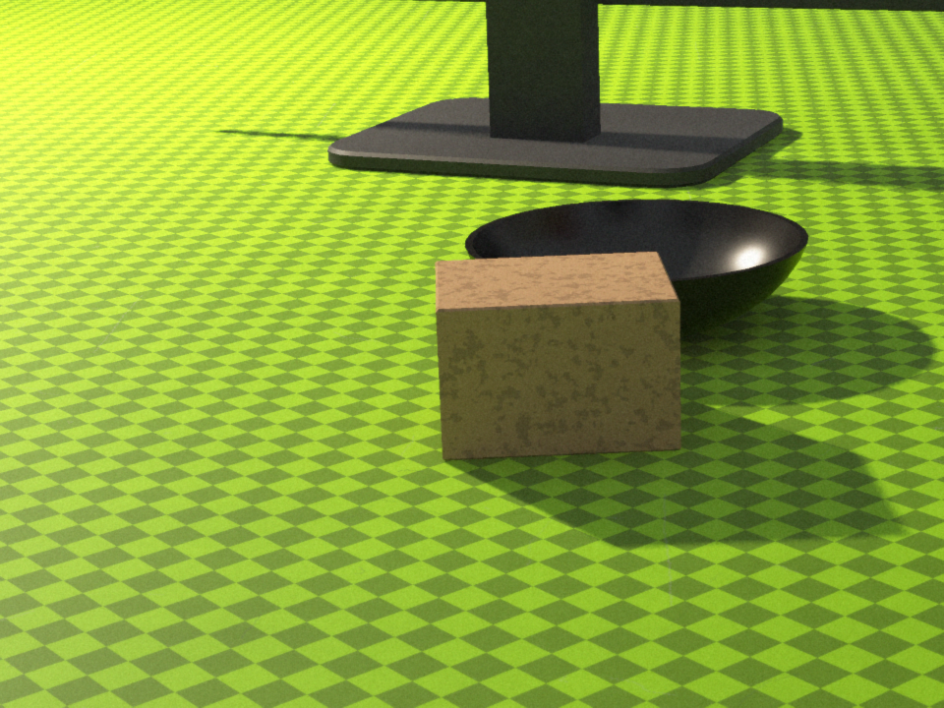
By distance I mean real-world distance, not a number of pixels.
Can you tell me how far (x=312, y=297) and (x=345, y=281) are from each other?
0.087ft

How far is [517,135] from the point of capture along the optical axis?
42.82 inches

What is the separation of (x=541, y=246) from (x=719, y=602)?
0.313 meters

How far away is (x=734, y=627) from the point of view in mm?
514

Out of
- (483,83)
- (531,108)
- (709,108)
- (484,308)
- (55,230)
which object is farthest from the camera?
(483,83)

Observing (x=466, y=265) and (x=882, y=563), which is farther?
(x=466, y=265)

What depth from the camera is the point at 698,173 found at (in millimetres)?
1005

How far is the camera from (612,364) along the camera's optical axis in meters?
0.631

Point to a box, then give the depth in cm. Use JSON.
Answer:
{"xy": [558, 356], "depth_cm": 63.0}

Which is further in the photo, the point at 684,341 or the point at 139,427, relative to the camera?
the point at 684,341

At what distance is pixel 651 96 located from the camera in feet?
4.110

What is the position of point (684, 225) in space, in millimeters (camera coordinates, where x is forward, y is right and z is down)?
(827, 88, -53)

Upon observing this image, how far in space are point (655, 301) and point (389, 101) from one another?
0.672 metres

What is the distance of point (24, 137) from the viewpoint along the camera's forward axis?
1.205 m

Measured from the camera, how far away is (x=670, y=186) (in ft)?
3.292

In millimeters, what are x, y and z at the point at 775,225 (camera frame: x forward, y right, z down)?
(796, 121, -51)

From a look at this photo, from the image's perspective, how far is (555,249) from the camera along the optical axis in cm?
82.2

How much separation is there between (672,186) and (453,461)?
0.398m
